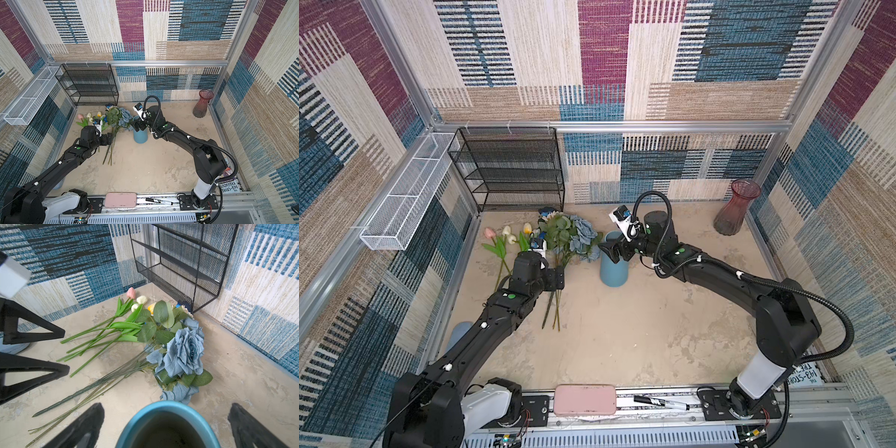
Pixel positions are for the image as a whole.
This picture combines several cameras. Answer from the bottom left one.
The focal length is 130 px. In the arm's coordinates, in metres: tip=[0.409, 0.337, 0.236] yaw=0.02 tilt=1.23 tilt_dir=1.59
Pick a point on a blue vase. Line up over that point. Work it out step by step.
Blue vase: pixel (132, 431)
Spot straight below the gripper: (164, 413)
Offset right in the image: about -0.023 m
Offset up in the image: about -0.010 m
Image right, in the arm's axes = (cos(yaw), sin(yaw)) = (cos(0.02), sin(0.02)) = (1.000, 0.020)
Image up, in the arm's axes = (-sin(yaw), cos(yaw)) = (-0.020, 1.000)
Move = offset right * image right + offset up * image up = -0.023 * (1.000, 0.020) + (-0.010) * (-0.020, 1.000) = (-0.023, -0.010) m
New position = tip + move = (0.409, 0.337) + (-0.023, -0.010) = (0.386, 0.327) m
Length of the move = sqrt((-0.023)^2 + (-0.010)^2) = 0.025 m
Lined up before moving (within 0.02 m)? 0.025 >= 0.02, so no
